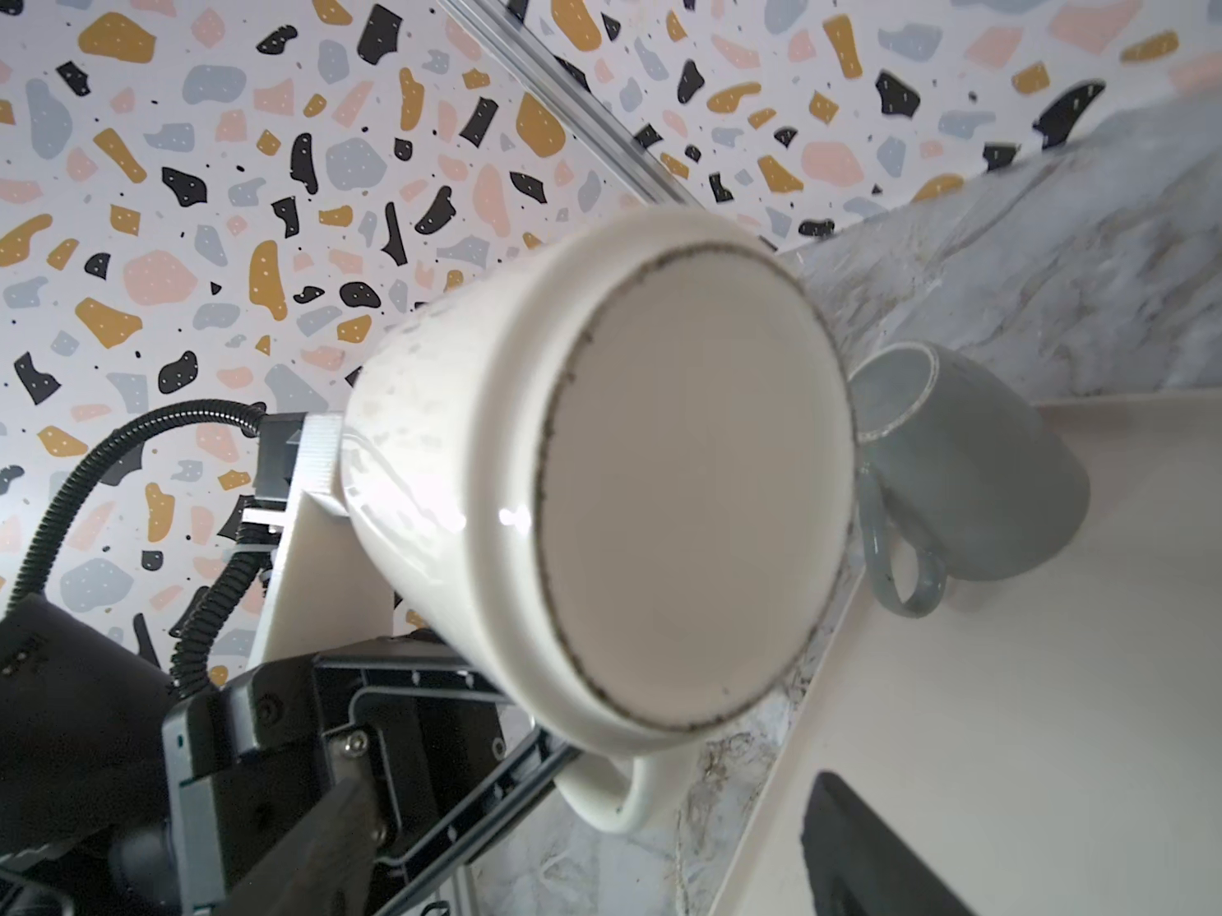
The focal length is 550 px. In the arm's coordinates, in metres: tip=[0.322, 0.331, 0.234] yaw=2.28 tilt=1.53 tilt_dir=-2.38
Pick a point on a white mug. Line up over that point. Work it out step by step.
White mug: pixel (548, 454)
Going straight down, the gripper lands: below the image
Offset right in the image ≈ 0.045 m
Offset up in the image ≈ 0.001 m
Image right, in the arm's axes = (cos(yaw), sin(yaw)) = (cos(2.28), sin(2.28)) = (-0.651, 0.759)
Image up, in the arm's axes = (-sin(yaw), cos(yaw)) = (-0.759, -0.651)
Move = offset right * image right + offset up * image up = 0.045 * (-0.651, 0.759) + 0.001 * (-0.759, -0.651) = (-0.030, 0.034) m
Target = tip + move = (0.322, 0.331) + (-0.030, 0.034) = (0.292, 0.365) m
Distance to move = sqrt((-0.030)^2 + 0.034^2) = 0.045 m
Lined up before the move (within 0.02 m)? 0.045 >= 0.02, so no
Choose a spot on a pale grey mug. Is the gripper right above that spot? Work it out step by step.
Pale grey mug: pixel (975, 481)
Going straight down, the gripper lands: below the image
Offset right in the image ≈ 0.084 m
Offset up in the image ≈ 0.152 m
Image right, in the arm's axes = (cos(yaw), sin(yaw)) = (cos(2.28), sin(2.28)) = (-0.651, 0.759)
Image up, in the arm's axes = (-sin(yaw), cos(yaw)) = (-0.759, -0.651)
Move = offset right * image right + offset up * image up = 0.084 * (-0.651, 0.759) + 0.152 * (-0.759, -0.651) = (-0.170, -0.035) m
Target = tip + move = (0.322, 0.331) + (-0.170, -0.035) = (0.152, 0.296) m
Distance to move = sqrt((-0.170)^2 + (-0.035)^2) = 0.174 m
Lined up (within 0.02 m)? 0.174 >= 0.02, so no
